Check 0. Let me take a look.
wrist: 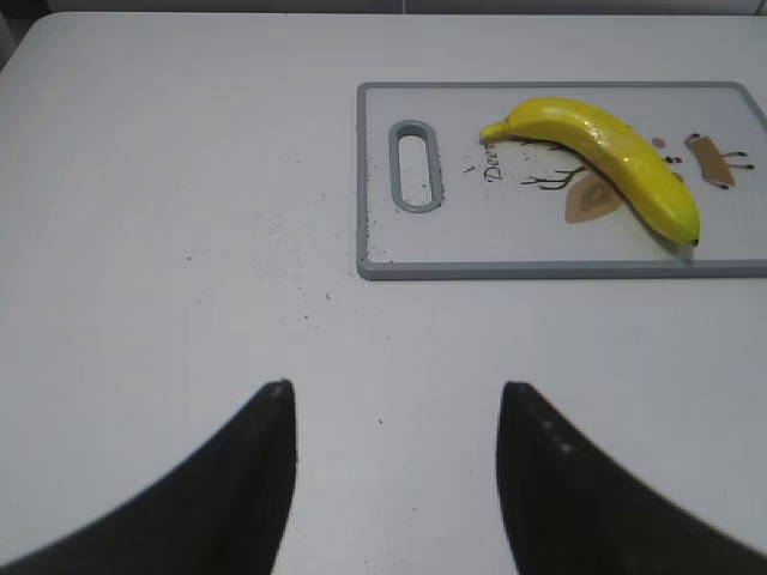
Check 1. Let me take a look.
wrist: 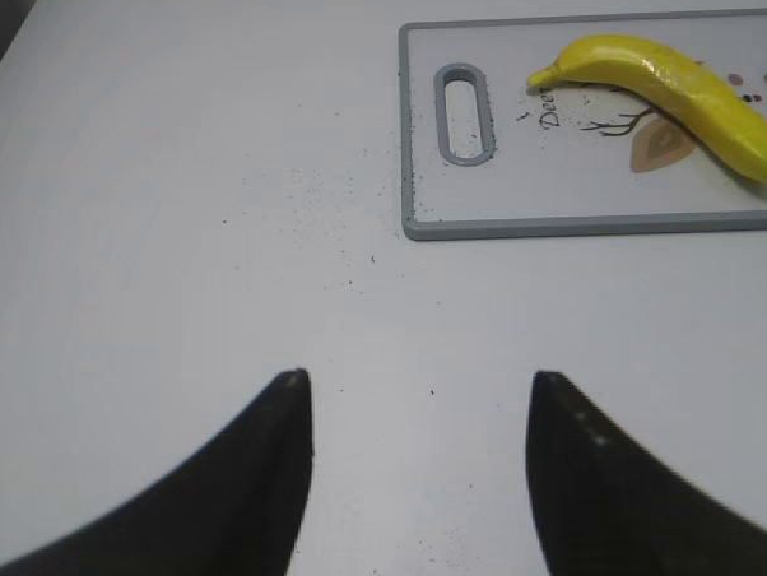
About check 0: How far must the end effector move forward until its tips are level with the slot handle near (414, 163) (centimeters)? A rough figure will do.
39
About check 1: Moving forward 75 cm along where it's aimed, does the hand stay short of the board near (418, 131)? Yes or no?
no
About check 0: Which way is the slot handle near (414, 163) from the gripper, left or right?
right
